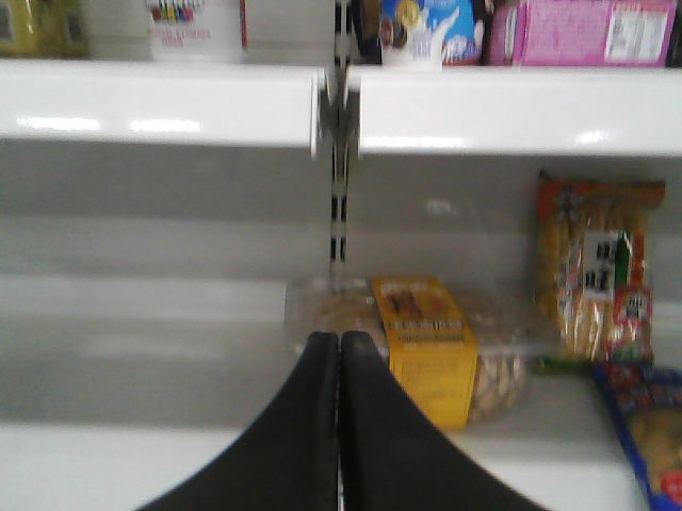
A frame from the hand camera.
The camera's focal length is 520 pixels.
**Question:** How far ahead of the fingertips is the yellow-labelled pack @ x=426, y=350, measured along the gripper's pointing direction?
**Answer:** 26.1 centimeters ahead.

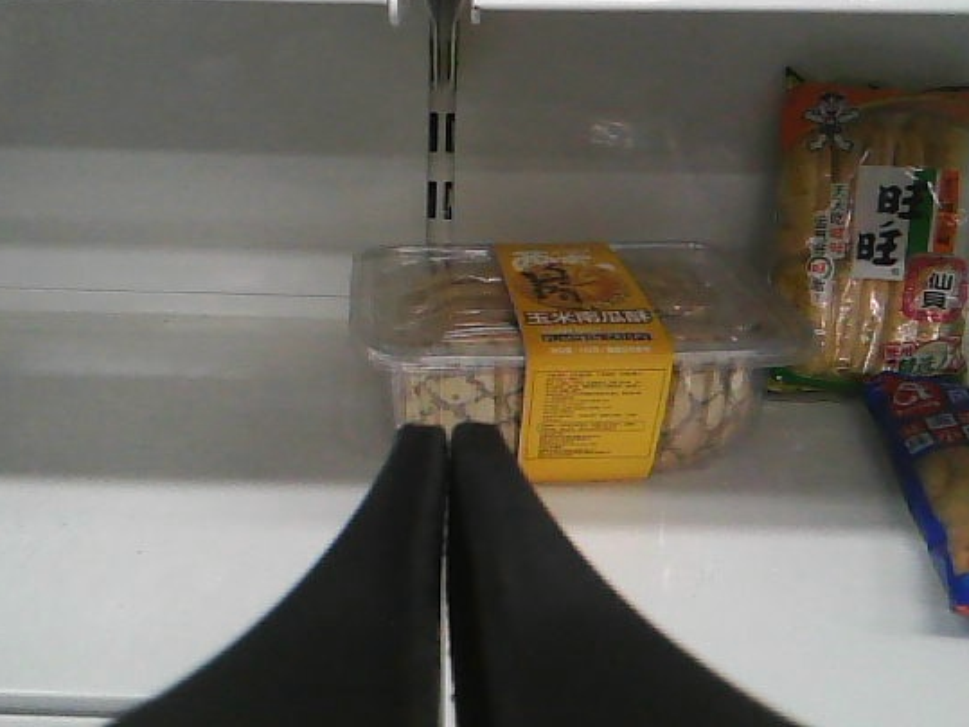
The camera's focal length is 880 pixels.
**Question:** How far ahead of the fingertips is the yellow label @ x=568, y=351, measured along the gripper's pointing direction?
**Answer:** 28.7 centimeters ahead.

